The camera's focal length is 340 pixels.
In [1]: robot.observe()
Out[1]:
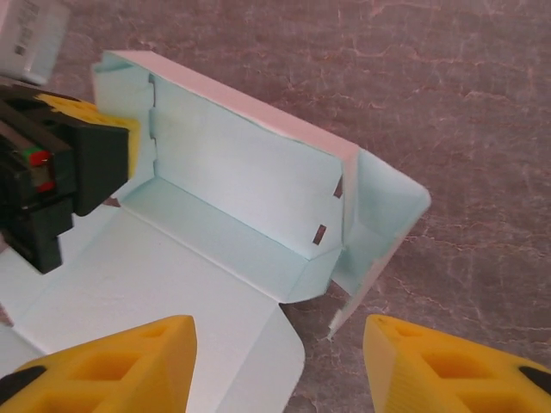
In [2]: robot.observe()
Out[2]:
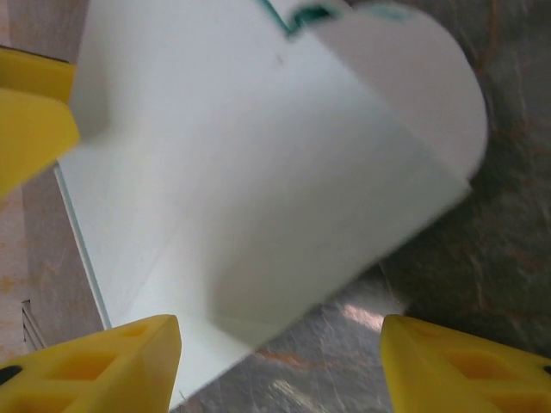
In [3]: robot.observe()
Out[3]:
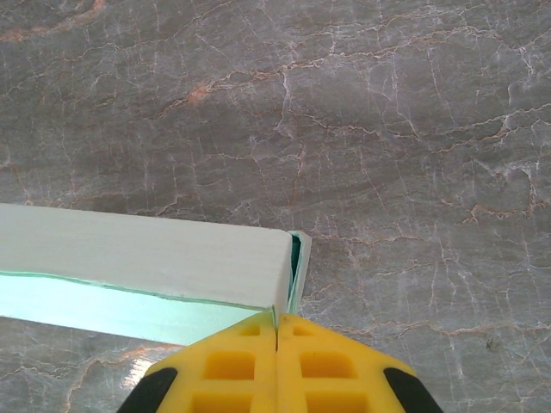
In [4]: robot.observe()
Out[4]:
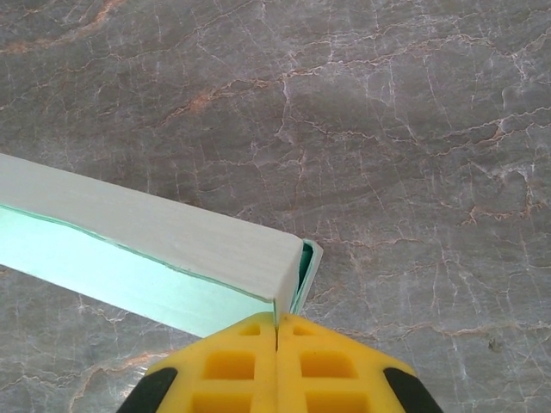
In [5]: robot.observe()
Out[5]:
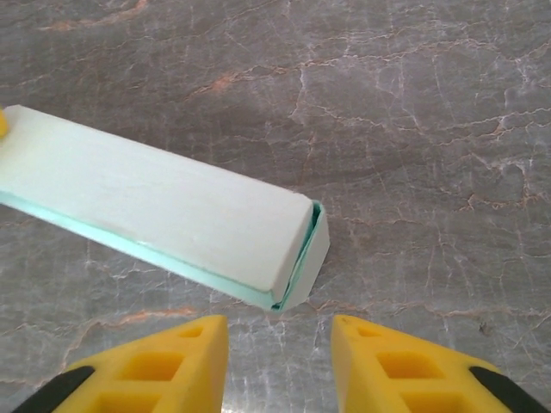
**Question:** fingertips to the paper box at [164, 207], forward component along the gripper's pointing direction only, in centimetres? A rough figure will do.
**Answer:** Looks like 4cm.

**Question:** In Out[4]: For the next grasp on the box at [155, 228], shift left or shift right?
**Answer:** From what I can see, left.

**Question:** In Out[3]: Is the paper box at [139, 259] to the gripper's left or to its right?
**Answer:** Hmm, left.

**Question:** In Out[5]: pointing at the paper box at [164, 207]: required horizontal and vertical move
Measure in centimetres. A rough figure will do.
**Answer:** The offset is 4cm to the left and 2cm up.

